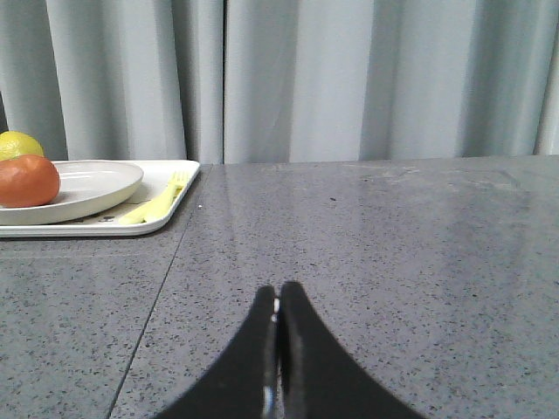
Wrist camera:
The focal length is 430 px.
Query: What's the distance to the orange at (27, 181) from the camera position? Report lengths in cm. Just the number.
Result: 47.2
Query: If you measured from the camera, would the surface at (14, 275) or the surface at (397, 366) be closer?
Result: surface at (397, 366)
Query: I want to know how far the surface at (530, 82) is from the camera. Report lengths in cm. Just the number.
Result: 70.6
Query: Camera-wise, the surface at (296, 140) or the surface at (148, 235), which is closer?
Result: surface at (148, 235)
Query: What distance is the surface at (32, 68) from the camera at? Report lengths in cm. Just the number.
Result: 68.9
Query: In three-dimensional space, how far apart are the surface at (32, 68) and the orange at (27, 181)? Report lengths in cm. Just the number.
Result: 31.0
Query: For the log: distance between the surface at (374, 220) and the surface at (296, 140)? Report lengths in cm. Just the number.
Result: 29.7
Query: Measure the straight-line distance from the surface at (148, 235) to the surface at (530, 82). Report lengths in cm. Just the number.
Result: 64.6
